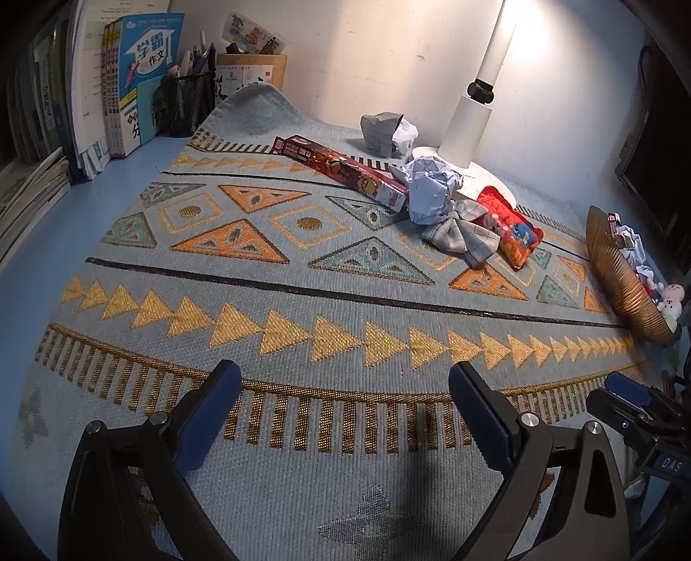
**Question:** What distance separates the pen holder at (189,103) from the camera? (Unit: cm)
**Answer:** I'd estimate 26 cm.

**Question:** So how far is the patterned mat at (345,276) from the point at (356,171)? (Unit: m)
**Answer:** 0.12 m

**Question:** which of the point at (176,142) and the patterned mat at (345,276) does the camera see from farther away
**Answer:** It would be the point at (176,142).

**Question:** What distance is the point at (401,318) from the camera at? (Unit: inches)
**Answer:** Maybe 6 in.

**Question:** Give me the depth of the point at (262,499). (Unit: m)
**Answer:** About 0.08 m from the camera.

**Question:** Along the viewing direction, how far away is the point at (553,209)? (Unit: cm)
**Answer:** It's about 38 cm away.

